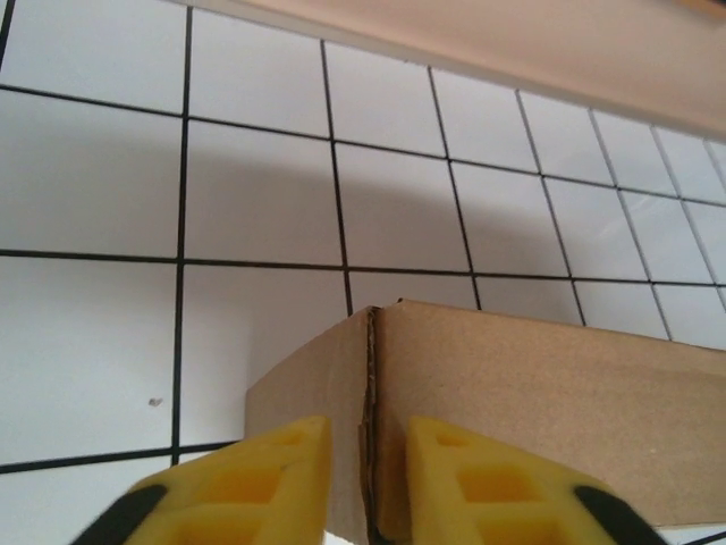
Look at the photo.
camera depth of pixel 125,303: 233 mm
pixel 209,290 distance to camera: 252 mm
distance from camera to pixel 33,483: 192 mm
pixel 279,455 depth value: 73 mm
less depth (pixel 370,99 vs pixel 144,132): pixel 144,132
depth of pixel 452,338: 104 mm
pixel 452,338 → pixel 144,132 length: 249 mm
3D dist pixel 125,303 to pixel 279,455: 194 mm
